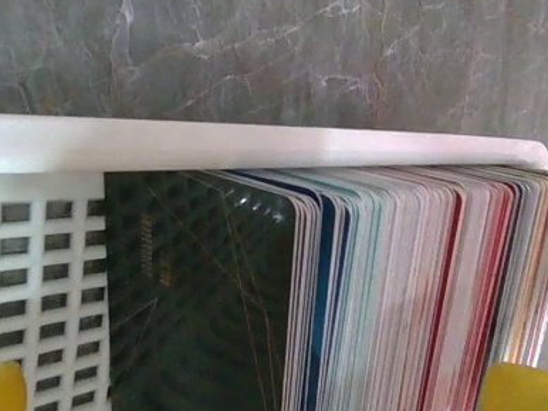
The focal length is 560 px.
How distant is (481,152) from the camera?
159 mm

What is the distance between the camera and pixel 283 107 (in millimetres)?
161

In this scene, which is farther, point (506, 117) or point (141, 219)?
point (506, 117)

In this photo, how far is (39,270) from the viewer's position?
12.4cm

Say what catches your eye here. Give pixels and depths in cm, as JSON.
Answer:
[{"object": "credit cards", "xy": [362, 329], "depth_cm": 11.7}]

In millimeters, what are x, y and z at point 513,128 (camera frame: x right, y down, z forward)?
(110, -36, 258)

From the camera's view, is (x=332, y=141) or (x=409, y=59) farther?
(x=409, y=59)

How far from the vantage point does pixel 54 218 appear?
12.3cm

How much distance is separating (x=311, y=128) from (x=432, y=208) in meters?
0.032

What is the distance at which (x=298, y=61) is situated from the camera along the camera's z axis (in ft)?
0.524

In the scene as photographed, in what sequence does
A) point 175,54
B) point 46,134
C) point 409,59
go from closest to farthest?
point 46,134 → point 175,54 → point 409,59

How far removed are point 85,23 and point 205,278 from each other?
2.38 inches

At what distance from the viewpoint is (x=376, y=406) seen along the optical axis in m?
0.130

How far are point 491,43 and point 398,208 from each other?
0.144m

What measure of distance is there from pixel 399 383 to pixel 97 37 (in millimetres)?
106

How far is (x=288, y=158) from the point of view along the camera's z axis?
0.110 meters

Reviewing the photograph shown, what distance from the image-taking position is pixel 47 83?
0.379ft

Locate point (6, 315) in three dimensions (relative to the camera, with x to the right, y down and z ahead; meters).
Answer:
(-0.059, 0.024, 0.122)
